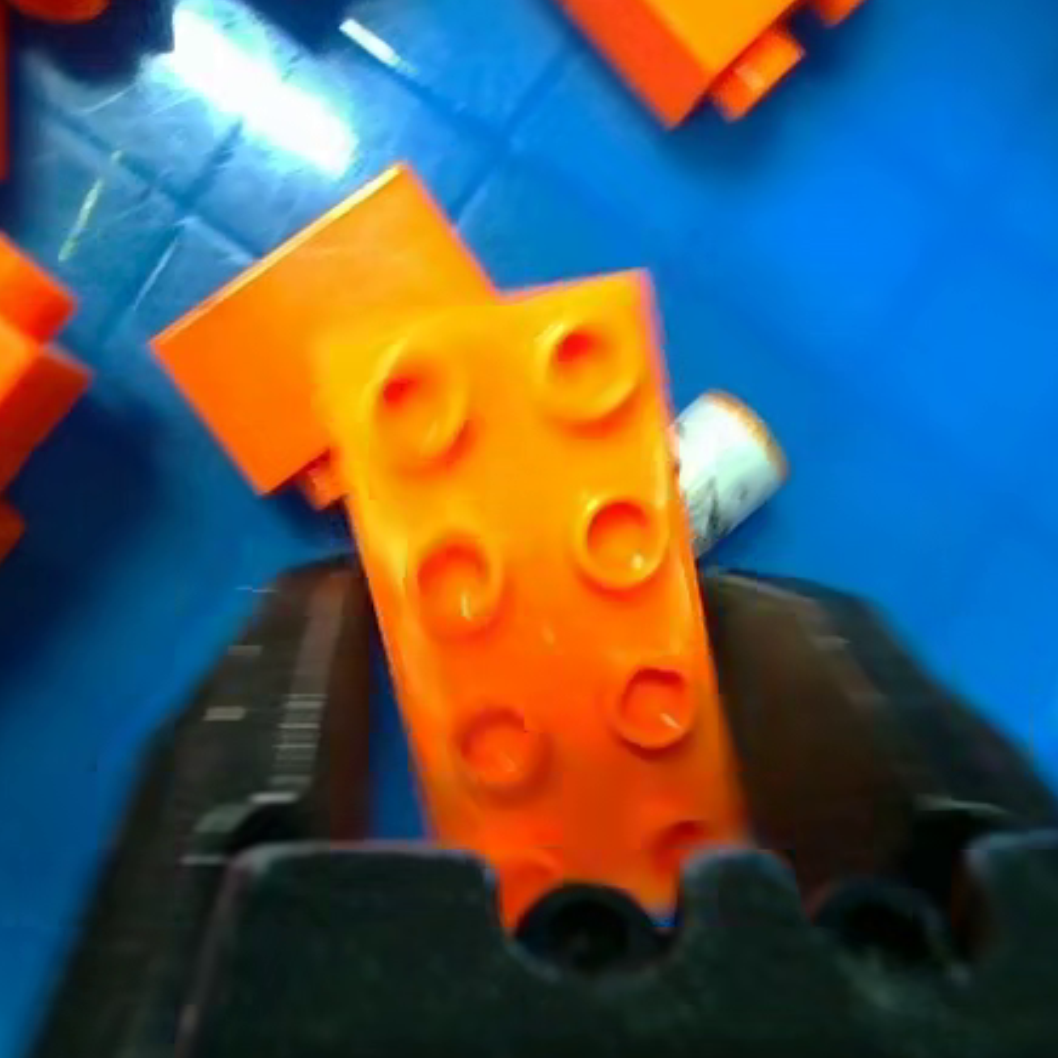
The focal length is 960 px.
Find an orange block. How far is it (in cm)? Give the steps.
Pixel: (498, 430)
Edge pixels: (385, 637), (695, 580)
Apparent span = √((695 - 385)² + (637 - 580)²) = 315 px
Actual span ≈ 2.9 cm
Depth = focal length · actual span / apparent span = 960 · 2.9 / 315 = 8.8 cm
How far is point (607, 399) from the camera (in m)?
0.09
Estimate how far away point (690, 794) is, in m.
0.09
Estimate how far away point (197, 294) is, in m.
0.10
